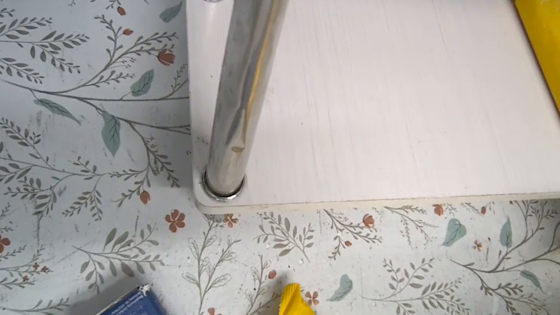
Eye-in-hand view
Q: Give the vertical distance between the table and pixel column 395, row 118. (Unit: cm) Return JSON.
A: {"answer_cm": 6.4}
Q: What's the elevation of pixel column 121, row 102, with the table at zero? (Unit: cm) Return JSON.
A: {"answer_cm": 0.0}
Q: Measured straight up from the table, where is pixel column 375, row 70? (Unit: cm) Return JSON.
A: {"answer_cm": 6.5}
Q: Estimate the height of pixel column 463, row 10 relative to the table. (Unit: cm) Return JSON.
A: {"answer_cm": 6.5}
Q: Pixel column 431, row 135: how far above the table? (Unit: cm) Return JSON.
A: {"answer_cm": 6.4}
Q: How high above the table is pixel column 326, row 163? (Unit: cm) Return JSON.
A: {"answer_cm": 6.4}
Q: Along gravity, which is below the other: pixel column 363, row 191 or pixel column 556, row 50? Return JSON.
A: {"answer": "pixel column 363, row 191"}
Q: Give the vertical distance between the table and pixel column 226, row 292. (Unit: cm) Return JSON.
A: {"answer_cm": 0.0}
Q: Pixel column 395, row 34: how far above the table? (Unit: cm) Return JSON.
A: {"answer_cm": 6.5}
